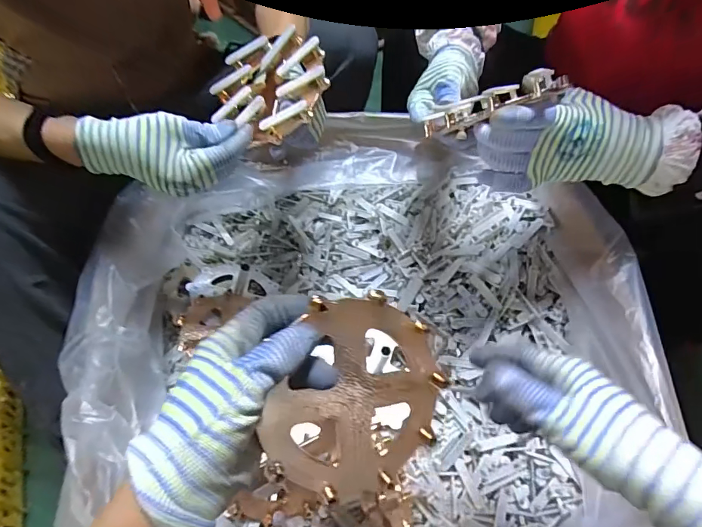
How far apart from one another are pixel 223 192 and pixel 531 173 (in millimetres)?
467

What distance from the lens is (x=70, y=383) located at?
0.412m

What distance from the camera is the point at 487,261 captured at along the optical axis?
579 millimetres

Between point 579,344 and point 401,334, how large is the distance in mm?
311

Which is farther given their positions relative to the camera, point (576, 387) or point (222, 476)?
point (576, 387)

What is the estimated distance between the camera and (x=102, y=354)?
1.397ft

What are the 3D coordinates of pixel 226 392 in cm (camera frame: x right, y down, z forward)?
(-6.2, 6.4, 21.1)

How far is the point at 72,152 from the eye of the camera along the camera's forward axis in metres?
0.445

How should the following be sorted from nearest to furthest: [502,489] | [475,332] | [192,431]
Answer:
1. [192,431]
2. [502,489]
3. [475,332]

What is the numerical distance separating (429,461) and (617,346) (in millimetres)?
238

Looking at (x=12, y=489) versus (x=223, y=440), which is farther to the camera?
(x=12, y=489)

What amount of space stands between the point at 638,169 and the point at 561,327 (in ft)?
0.704

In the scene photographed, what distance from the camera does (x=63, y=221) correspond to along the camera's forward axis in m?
0.537

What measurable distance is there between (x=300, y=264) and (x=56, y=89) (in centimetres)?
54.8

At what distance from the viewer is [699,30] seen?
1.504ft

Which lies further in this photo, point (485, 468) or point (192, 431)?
point (485, 468)

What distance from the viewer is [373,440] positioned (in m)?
0.285

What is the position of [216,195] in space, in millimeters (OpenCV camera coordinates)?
(-217, -110, 682)

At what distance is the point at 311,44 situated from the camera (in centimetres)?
46.1

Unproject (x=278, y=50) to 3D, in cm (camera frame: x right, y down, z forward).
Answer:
(-8.3, -24.2, 48.1)

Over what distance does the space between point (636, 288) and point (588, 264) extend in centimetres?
6.3

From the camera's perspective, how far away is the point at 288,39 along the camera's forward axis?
478mm

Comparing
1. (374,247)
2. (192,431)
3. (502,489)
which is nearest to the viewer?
(192,431)
